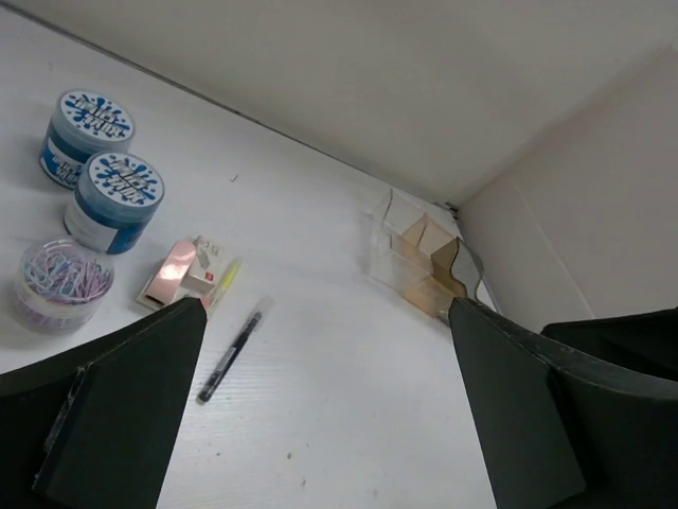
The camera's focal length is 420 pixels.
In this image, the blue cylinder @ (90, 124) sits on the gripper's left.
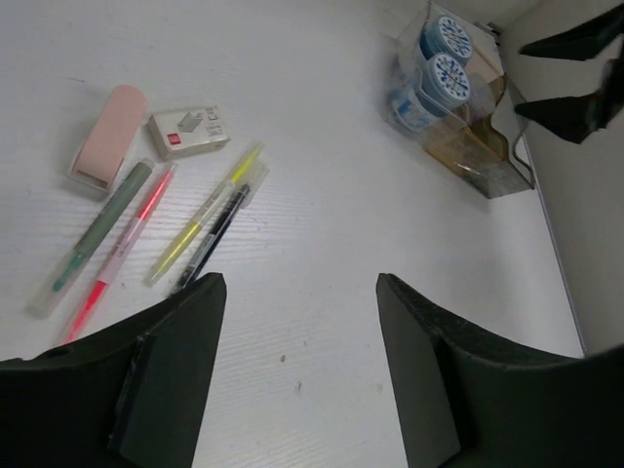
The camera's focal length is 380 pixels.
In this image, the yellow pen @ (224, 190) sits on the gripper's left.
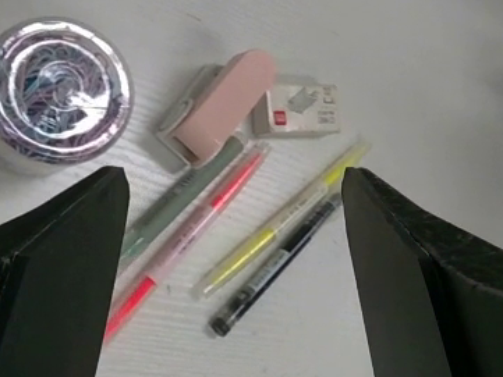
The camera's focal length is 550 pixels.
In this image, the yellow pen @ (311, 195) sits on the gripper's right.
